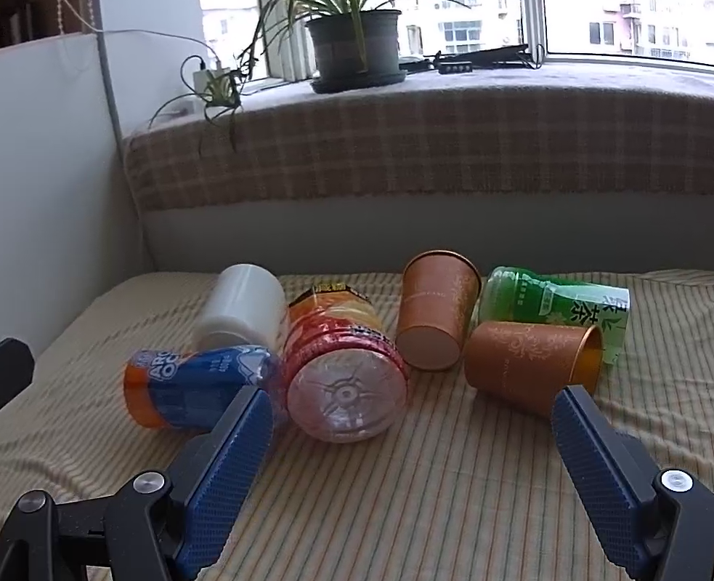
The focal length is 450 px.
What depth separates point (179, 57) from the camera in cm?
73.6

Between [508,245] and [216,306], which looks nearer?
[216,306]

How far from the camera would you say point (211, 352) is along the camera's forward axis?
1.038ft

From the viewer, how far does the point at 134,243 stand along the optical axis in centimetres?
71.0

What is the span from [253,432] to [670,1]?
1417mm

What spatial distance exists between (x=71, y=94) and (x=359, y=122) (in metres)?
0.46

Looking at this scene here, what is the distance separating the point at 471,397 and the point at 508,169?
302 millimetres

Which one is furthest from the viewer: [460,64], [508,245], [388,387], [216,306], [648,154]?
[460,64]

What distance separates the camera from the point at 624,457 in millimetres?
75

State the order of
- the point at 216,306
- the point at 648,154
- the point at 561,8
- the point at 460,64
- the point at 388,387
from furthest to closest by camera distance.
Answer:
the point at 561,8 → the point at 460,64 → the point at 648,154 → the point at 216,306 → the point at 388,387

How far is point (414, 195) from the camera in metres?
0.55

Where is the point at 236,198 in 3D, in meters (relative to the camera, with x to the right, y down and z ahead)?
(-0.178, -0.131, 0.629)

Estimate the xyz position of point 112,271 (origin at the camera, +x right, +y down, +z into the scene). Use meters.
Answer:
(-0.409, -0.027, 0.665)

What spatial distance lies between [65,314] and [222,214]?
0.29m

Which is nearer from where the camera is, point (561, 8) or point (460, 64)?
point (460, 64)

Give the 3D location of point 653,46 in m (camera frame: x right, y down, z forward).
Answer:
(0.815, -0.691, 0.915)

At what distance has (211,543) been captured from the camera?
7.5cm

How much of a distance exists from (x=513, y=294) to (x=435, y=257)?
7.8cm

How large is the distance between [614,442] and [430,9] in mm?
1308

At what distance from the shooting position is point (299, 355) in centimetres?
27.0

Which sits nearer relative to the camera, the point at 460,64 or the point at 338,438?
the point at 338,438

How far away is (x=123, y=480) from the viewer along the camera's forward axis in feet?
0.95

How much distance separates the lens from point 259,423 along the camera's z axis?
0.11 meters
